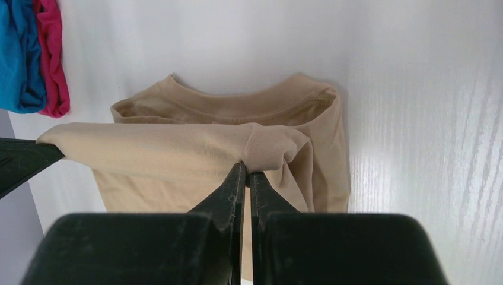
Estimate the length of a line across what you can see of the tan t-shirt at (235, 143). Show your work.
True span ≈ 27.7 cm
Edge pixels: (50, 143), (344, 143)
Span in the image = 344 - 50 = 294 px
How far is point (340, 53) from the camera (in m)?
0.205
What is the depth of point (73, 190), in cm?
50.5
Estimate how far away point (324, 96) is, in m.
0.217
